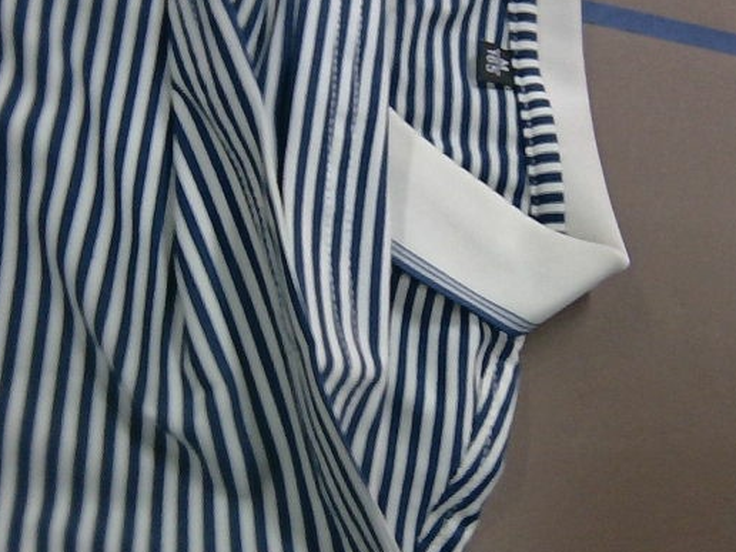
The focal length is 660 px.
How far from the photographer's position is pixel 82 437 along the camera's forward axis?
175 millimetres

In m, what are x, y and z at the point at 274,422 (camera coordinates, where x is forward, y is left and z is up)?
(0.181, 0.026, -0.040)

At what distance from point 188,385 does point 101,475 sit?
0.032m

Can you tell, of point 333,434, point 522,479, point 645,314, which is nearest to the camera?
point 333,434

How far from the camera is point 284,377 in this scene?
0.182 m

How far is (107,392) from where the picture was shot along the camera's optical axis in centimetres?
17.8

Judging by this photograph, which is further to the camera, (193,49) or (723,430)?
(723,430)

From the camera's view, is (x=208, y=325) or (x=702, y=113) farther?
(x=702, y=113)

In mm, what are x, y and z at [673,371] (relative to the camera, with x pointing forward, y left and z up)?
(239, -111, -35)

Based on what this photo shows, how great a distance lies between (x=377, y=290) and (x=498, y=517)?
0.082m

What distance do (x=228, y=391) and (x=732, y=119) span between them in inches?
9.16

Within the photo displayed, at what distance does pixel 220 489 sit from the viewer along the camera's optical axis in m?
0.179

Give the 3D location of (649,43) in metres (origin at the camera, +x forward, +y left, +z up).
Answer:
(0.267, -0.115, 0.095)

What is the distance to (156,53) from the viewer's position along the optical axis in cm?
19.7

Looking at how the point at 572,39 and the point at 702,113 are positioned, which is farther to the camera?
the point at 702,113

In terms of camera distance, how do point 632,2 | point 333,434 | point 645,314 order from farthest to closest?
point 632,2
point 645,314
point 333,434

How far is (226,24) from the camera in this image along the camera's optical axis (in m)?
0.190

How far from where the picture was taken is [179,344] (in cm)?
18.4

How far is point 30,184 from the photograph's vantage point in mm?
182

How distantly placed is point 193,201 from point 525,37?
0.444 ft

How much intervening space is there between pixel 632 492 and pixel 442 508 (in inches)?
2.94

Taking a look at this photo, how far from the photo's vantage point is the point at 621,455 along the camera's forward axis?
0.226 meters

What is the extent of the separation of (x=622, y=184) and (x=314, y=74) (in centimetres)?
12.7
